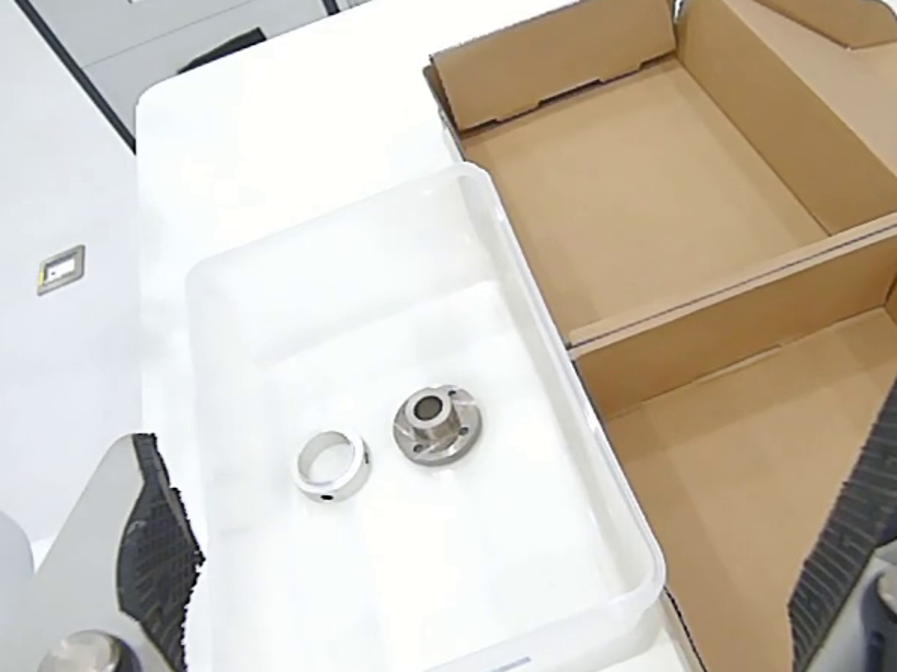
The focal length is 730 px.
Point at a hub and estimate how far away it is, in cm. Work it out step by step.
Pixel: (440, 423)
Edge pixels: (393, 426), (482, 426)
Size in the image = 482 - 393 = 89 px
Actual size ≈ 5.6 cm
Depth = focal length * actual size / size in the image = 730 * 5.6 / 89 = 45.9 cm
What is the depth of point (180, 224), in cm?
63.5
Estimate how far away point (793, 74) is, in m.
0.496
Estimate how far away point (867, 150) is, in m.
0.446
